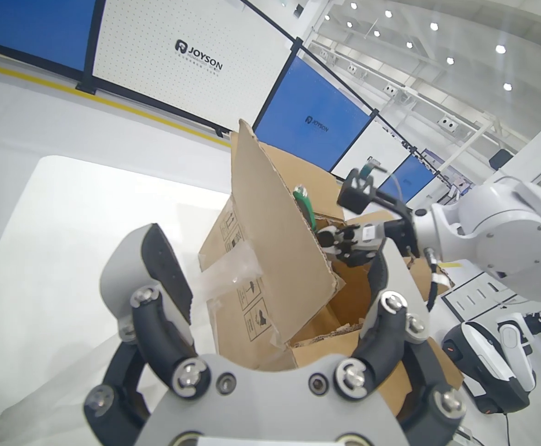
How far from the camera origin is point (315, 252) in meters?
0.144

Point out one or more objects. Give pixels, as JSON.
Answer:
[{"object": "handle", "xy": [305, 203]}]

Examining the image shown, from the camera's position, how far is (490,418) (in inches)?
55.83

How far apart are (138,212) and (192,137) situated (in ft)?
6.387

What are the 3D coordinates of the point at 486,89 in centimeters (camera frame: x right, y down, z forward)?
(501.5, -313.0, 466.5)

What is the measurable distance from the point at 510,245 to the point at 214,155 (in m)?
2.154

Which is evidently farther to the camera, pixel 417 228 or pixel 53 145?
pixel 53 145

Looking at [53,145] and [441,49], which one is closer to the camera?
[53,145]

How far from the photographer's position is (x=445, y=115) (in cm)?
518.2

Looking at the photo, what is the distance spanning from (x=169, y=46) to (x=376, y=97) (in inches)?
202.63

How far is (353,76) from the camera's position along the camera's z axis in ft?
17.494

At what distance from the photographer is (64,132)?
131.8cm

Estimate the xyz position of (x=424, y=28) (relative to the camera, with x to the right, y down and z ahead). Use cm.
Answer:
(368.8, -468.0, 490.2)

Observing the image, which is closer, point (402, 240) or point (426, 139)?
point (402, 240)

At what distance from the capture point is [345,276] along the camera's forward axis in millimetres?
498

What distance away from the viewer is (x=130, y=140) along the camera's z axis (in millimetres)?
1607

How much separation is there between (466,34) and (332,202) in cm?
719.1

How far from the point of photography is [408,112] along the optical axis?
17.457ft
